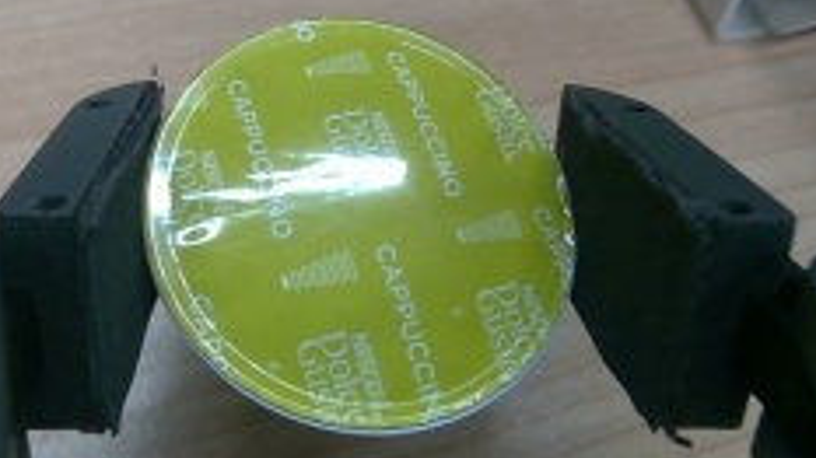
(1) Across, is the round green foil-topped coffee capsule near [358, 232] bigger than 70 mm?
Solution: no
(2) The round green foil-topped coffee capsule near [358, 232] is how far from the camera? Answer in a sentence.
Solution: The distance from the camera to the round green foil-topped coffee capsule near [358, 232] is 8.1 cm.
